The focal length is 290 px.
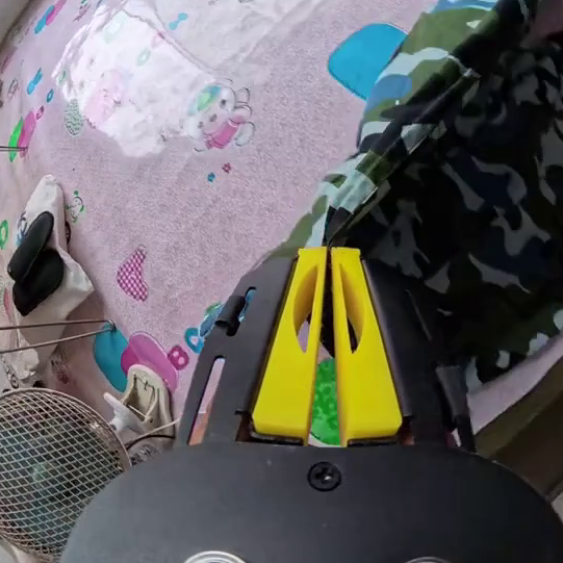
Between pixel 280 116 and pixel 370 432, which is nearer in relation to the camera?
pixel 370 432

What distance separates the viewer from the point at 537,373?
0.983 ft

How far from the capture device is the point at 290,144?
0.39 meters

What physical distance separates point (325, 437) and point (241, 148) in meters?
0.45

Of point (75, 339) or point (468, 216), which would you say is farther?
point (75, 339)

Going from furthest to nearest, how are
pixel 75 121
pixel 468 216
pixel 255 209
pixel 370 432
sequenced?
pixel 75 121
pixel 255 209
pixel 468 216
pixel 370 432

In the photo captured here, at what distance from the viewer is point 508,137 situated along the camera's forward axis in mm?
271

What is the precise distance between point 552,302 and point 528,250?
0.269ft

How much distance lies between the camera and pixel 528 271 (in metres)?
0.29

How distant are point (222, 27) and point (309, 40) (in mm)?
179

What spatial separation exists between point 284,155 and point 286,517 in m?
0.41

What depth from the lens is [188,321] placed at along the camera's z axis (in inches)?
18.18

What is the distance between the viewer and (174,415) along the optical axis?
1.650 ft

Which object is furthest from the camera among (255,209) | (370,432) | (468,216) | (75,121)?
(75,121)

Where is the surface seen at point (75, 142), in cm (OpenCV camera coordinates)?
(-48.4, -30.2, 53.6)

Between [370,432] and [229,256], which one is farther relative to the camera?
[229,256]

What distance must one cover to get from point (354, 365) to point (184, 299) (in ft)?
1.38

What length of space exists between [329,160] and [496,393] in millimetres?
406

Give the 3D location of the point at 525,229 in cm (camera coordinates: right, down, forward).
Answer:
(31.1, -6.1, 28.9)

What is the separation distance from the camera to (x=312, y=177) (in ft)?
1.25

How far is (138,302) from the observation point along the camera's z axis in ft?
1.63

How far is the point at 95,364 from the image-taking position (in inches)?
22.35

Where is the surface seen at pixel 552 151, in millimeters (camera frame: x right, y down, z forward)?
(358, -168, 257)
